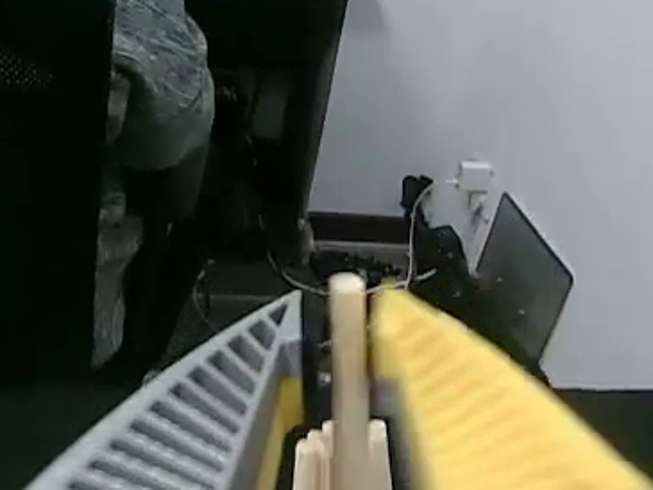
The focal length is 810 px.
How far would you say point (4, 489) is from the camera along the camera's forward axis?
0.389m

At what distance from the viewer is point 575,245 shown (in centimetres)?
121.5

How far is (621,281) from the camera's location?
110.9 centimetres

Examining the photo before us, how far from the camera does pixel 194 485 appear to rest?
3.55 inches

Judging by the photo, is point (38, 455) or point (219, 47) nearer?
point (38, 455)

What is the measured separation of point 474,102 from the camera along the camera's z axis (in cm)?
151.8

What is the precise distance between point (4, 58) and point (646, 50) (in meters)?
0.851

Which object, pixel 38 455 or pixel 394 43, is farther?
pixel 394 43

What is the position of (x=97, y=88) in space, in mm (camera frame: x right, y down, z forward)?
(-140, -96, 499)

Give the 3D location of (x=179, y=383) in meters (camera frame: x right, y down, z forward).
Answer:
(-0.018, 0.017, 0.105)

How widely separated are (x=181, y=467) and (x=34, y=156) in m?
0.464

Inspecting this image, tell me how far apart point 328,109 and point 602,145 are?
0.641 metres

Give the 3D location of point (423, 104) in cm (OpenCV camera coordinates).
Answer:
(19.4, -28.2, 161.2)

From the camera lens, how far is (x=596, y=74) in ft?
3.759

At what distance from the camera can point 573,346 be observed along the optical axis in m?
1.223

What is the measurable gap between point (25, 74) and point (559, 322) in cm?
98.0

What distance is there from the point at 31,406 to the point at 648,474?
0.333 metres

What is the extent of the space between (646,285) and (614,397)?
60.4 cm

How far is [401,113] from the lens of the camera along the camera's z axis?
1625mm

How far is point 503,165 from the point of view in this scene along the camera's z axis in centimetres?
141.9
